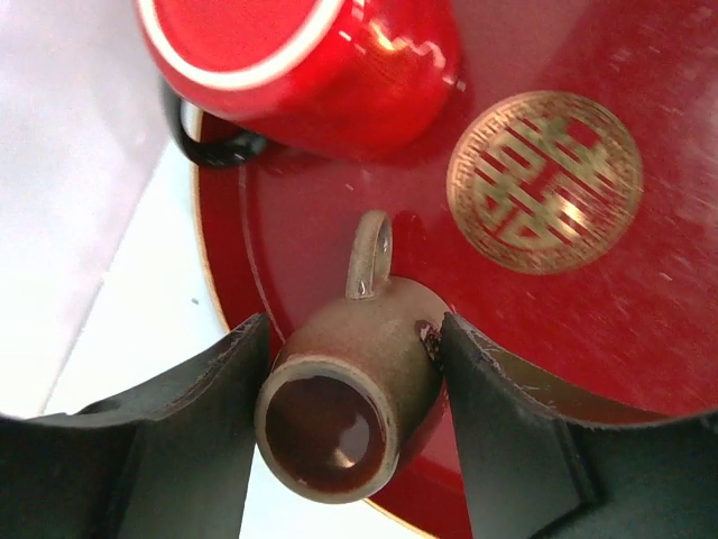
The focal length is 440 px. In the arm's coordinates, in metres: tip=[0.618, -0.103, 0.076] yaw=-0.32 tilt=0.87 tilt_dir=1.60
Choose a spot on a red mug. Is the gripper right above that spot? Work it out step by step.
Red mug: pixel (370, 79)
Where the gripper would land: (357, 325)
Gap right in the picture ≈ 0.010 m
Gap up in the picture ≈ 0.076 m
Picture right, in the arm's axes = (cos(yaw), sin(yaw)) = (cos(-0.32), sin(-0.32)) = (0.949, -0.315)
Picture up, in the arm's axes = (-sin(yaw), cos(yaw)) = (0.315, 0.949)
Move = gap right × picture right + gap up × picture up = 0.010 × (0.949, -0.315) + 0.076 × (0.315, 0.949) = (0.033, 0.069) m
New position = tip + move = (0.618, -0.103) + (0.033, 0.069) = (0.651, -0.034) m
Length of the move = √(0.033² + 0.069²) = 0.076 m
Lined up (within 0.02 m)? 0.076 ≥ 0.02, so no
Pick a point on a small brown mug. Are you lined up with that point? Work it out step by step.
Small brown mug: pixel (359, 359)
Where the gripper would land: (357, 325)
Gap right in the picture ≈ 0.016 m
Gap up in the picture ≈ -0.001 m
Picture right, in the arm's axes = (cos(yaw), sin(yaw)) = (cos(-0.32), sin(-0.32)) = (0.949, -0.315)
Picture up, in the arm's axes = (-sin(yaw), cos(yaw)) = (0.315, 0.949)
Move = gap right × picture right + gap up × picture up = 0.016 × (0.949, -0.315) + (-0.001) × (0.315, 0.949) = (0.015, -0.006) m
New position = tip + move = (0.618, -0.103) + (0.015, -0.006) = (0.633, -0.109) m
Length of the move = √(0.015² + (-0.006)²) = 0.016 m
Lined up (within 0.02 m)? 0.016 < 0.02, so yes
